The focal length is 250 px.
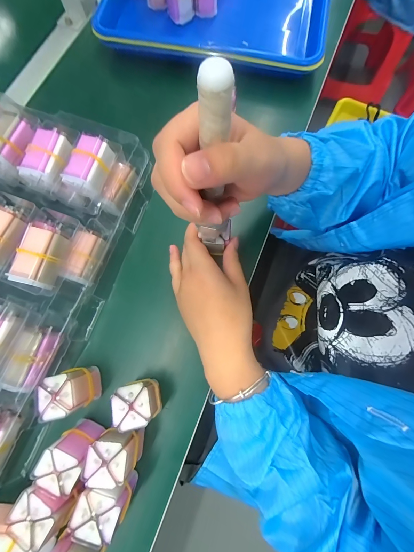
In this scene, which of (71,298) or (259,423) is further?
(71,298)

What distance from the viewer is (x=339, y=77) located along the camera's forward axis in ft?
4.573

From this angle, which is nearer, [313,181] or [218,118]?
[218,118]

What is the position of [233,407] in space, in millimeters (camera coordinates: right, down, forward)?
(24, 117, 222)

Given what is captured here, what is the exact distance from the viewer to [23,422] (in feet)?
0.830

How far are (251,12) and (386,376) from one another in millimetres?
553

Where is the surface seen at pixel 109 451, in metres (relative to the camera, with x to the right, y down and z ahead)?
(-0.081, 0.145, 0.205)

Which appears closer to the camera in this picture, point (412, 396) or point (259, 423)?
point (412, 396)

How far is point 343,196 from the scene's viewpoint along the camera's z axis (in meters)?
0.252

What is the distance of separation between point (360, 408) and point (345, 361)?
0.070 metres

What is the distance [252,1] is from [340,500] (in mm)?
665

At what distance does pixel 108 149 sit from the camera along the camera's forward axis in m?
0.275

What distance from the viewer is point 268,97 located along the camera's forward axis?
0.410m

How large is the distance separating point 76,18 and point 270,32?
315 mm

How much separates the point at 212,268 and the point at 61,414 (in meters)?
0.182

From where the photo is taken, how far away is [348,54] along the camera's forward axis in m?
1.267

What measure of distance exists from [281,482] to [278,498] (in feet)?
0.047

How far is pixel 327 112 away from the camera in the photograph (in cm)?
117.8

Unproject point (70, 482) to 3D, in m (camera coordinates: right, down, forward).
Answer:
(-0.111, 0.167, 0.201)

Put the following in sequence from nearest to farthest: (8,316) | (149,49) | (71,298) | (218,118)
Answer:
(218,118) → (8,316) → (71,298) → (149,49)

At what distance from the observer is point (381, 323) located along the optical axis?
20.0 centimetres

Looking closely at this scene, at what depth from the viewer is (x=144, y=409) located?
0.212 meters

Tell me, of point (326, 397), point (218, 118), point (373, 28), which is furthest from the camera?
point (373, 28)
